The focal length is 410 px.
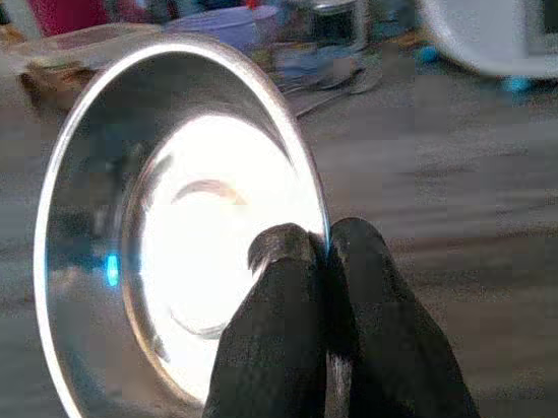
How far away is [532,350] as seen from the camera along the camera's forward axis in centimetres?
14.8

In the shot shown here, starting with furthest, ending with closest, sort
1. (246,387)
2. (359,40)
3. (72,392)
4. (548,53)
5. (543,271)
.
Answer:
(359,40) > (548,53) > (543,271) > (72,392) > (246,387)

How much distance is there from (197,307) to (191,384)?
0.026m

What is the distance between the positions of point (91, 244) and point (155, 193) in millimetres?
34

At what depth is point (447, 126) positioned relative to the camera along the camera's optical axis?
0.312 meters

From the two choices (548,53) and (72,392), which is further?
(548,53)

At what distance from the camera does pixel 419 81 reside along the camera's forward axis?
39.6cm

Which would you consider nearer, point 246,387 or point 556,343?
point 246,387

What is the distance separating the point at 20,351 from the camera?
175mm

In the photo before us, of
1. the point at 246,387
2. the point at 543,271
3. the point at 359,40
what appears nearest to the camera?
the point at 246,387

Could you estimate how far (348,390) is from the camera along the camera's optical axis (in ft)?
0.215

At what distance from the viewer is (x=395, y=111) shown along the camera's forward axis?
1.143 feet

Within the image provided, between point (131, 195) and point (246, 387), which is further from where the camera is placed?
point (131, 195)

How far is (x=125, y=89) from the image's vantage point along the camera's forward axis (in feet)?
0.462

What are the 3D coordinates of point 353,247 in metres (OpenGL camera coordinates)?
(0.015, -0.008, -0.083)

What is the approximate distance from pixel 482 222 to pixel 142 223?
16.7 centimetres

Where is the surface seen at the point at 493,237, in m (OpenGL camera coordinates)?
(0.106, -0.014, -0.202)

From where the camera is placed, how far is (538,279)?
176mm

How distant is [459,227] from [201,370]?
0.478 feet

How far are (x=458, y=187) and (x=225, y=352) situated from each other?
0.705 ft

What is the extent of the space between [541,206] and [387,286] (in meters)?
0.190

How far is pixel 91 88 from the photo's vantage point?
14.0 centimetres

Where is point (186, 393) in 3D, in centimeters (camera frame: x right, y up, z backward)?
(-3.3, -6.5, -14.4)
